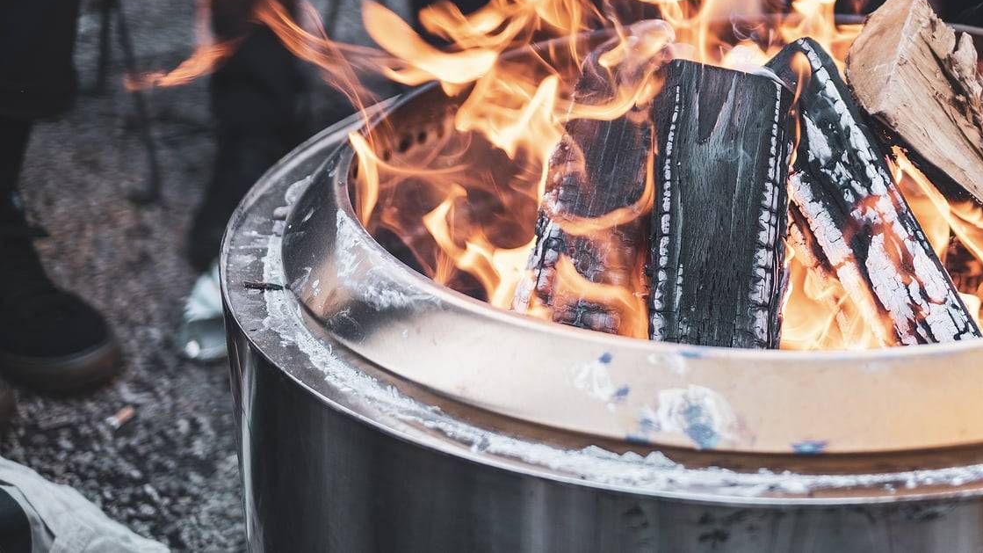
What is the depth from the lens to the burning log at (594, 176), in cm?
260.7
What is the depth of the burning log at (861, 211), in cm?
258.9
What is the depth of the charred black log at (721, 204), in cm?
257.3
